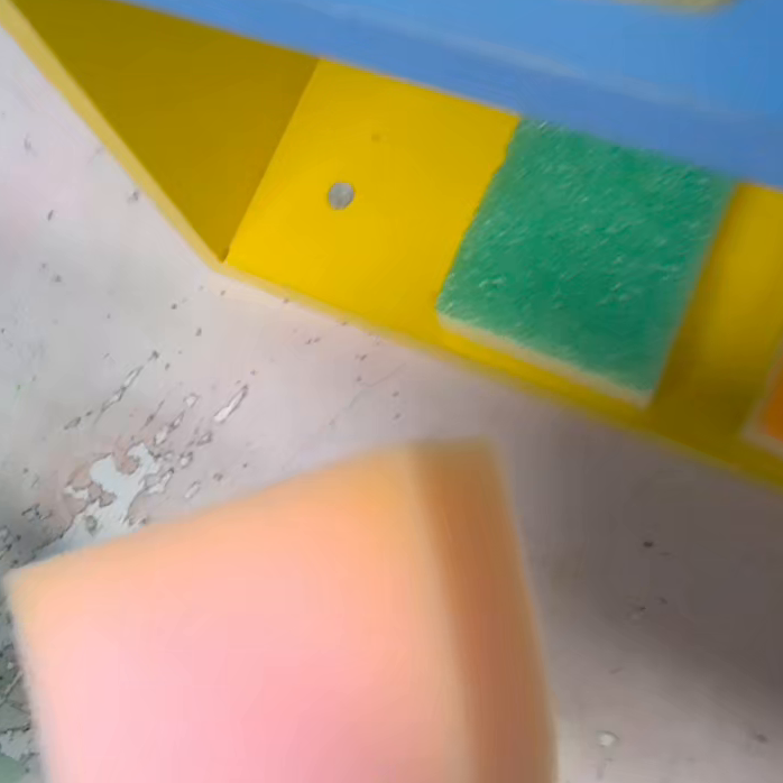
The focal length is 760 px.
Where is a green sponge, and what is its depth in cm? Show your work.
Location: (591, 233)
Endpoints: (477, 212), (690, 295)
Size in the image = sqrt((690 - 477)^2 + (295 - 212)^2) = 229 px
Real size ≈ 6.7 cm
Depth = focal length * real size / size in the image = 760 * 6.7 / 229 = 22.2 cm
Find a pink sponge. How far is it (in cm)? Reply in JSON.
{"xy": [285, 669], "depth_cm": 10.3}
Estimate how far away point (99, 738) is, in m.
0.113
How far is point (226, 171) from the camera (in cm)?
25.9
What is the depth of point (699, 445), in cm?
22.9
